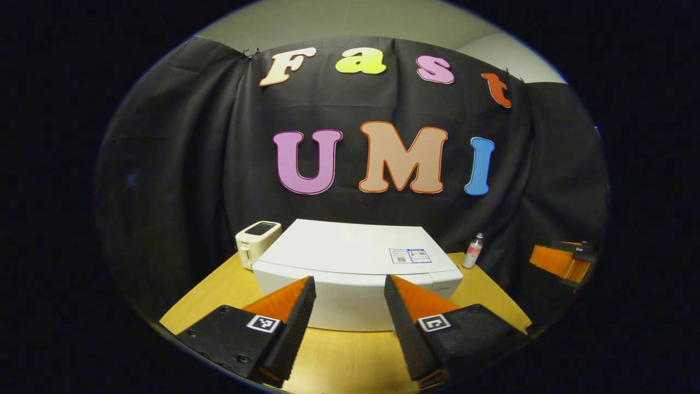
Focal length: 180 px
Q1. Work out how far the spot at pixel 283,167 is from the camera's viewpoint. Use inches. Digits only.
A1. 28.0

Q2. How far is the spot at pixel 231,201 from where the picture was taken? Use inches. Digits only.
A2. 28.5

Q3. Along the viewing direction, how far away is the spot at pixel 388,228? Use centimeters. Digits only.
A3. 47.9

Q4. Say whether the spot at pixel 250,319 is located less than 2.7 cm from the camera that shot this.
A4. no

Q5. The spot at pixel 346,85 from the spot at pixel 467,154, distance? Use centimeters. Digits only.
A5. 61.6

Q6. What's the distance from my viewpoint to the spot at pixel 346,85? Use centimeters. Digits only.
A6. 60.9

